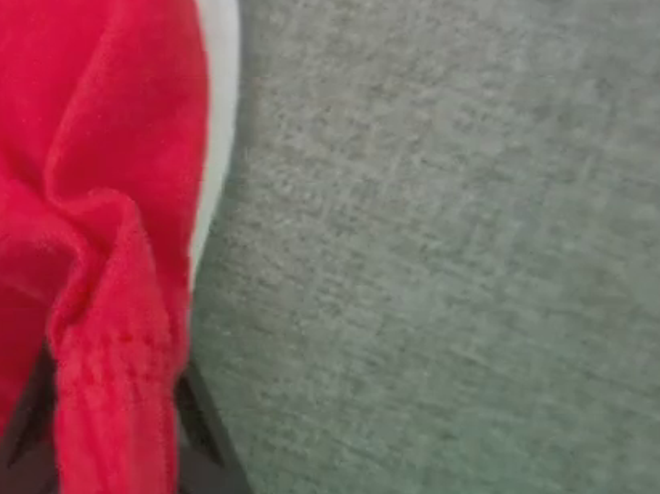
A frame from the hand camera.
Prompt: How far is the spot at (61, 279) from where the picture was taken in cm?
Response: 9.1 cm

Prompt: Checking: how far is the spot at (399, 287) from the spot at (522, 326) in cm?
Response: 1.5 cm

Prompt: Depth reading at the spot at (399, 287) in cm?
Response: 10.2 cm

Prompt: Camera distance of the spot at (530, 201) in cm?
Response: 10.4 cm

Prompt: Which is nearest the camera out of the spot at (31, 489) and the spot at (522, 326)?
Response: the spot at (31, 489)

